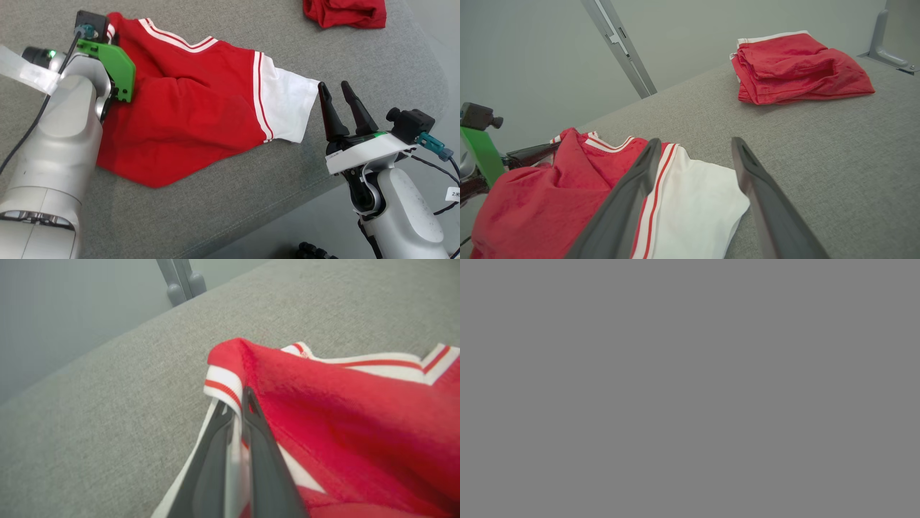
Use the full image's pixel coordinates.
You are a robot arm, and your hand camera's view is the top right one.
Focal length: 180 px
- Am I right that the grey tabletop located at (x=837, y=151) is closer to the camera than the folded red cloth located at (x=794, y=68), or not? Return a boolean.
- True
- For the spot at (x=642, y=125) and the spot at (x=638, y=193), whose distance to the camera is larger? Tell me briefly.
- I think the spot at (x=642, y=125).
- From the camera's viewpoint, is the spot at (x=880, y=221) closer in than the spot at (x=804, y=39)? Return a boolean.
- True
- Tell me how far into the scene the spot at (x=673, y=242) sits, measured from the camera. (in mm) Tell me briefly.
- Somewhere near 163 mm.
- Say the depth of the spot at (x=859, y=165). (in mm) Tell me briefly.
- Looks like 160 mm.
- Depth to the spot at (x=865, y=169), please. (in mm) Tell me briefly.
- That's 156 mm.
